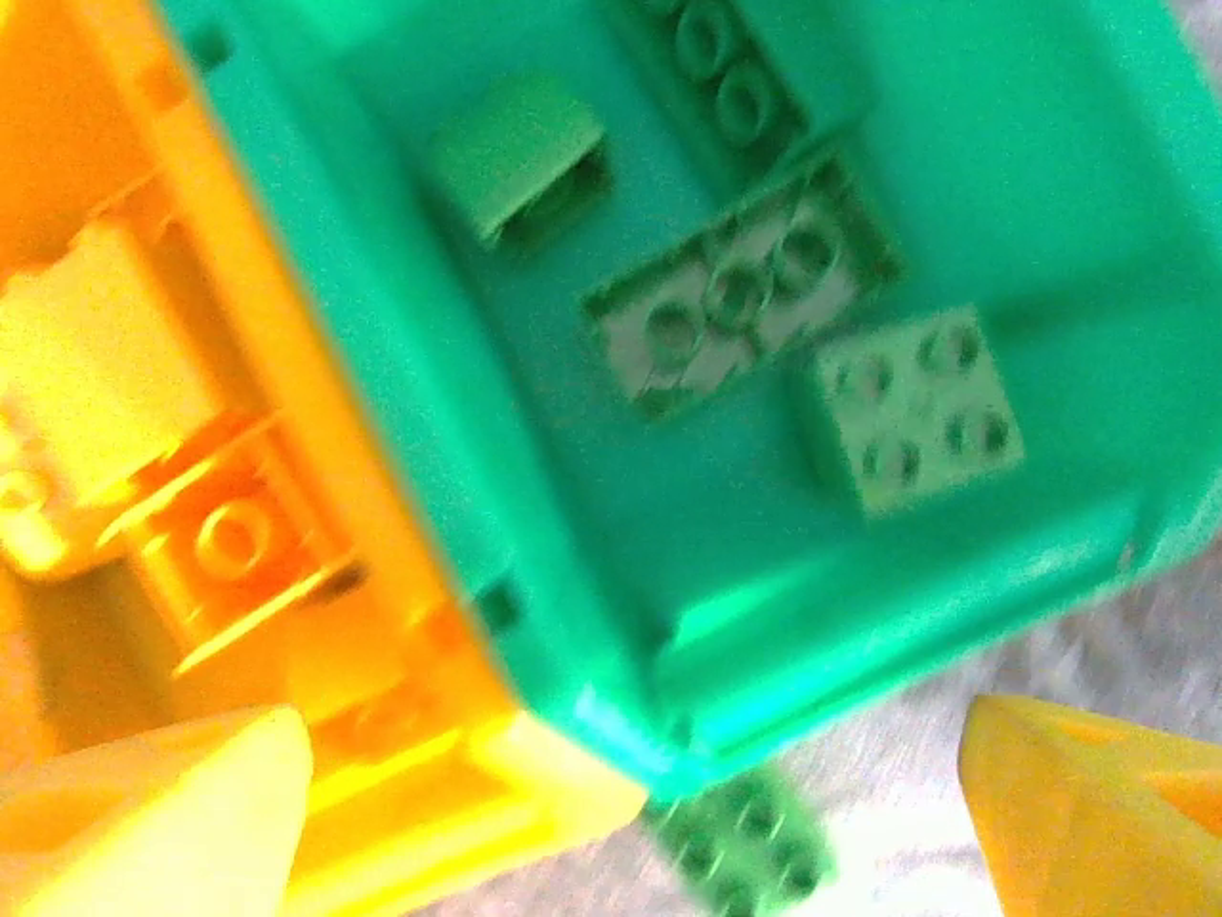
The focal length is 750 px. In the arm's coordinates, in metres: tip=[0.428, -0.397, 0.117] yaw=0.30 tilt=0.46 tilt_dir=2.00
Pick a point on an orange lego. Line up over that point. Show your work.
Orange lego: at (230, 545)
Going straight down, the gripper lands at: (642, 674)
Error right in the image ≈ -0.081 m
Error up in the image ≈ 0.019 m
Image right, in the arm's axes = (cos(yaw), sin(yaw)) = (cos(0.30), sin(0.30)) = (0.955, 0.296)
Image up, in the arm's axes = (-sin(yaw), cos(yaw)) = (-0.296, 0.955)
Move = error right × image right + error up × image up = -0.081 × (0.955, 0.296) + 0.019 × (-0.296, 0.955) = (-0.083, -0.006) m
Goal = tip + move = (0.428, -0.397) + (-0.083, -0.006) = (0.345, -0.403) m
Length of the move = √((-0.083)² + (-0.006)²) = 0.083 m
Lined up already (within 0.02 m)? 0.083 ≥ 0.02, so no
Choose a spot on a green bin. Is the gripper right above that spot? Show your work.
Green bin: at (1070, 172)
Going straight down, the gripper lands at: (642, 674)
Error right in the image ≈ 0.070 m
Error up in the image ≈ 0.082 m
Image right, in the arm's axes = (cos(yaw), sin(yaw)) = (cos(0.30), sin(0.30)) = (0.955, 0.296)
Image up, in the arm's axes = (-sin(yaw), cos(yaw)) = (-0.296, 0.955)
Move = error right × image right + error up × image up = 0.070 × (0.955, 0.296) + 0.082 × (-0.296, 0.955) = (0.043, 0.099) m
Goal = tip + move = (0.428, -0.397) + (0.043, 0.099) = (0.471, -0.298) m
Length of the move = √(0.043² + 0.099²) = 0.108 m
Lined up (within 0.02 m)? 0.108 ≥ 0.02, so no
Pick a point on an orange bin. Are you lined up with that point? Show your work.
Orange bin: at (77, 115)
Going straight down, the gripper lands at: (642, 674)
Error right in the image ≈ -0.104 m
Error up in the image ≈ 0.099 m
Image right, in the arm's axes = (cos(yaw), sin(yaw)) = (cos(0.30), sin(0.30)) = (0.955, 0.296)
Image up, in the arm's axes = (-sin(yaw), cos(yaw)) = (-0.296, 0.955)
Move = error right × image right + error up × image up = -0.104 × (0.955, 0.296) + 0.099 × (-0.296, 0.955) = (-0.129, 0.064) m
Goal = tip + move = (0.428, -0.397) + (-0.129, 0.064) = (0.299, -0.333) m
Length of the move = √((-0.129)² + 0.064²) = 0.144 m
Lined up (within 0.02 m)? 0.144 ≥ 0.02, so no
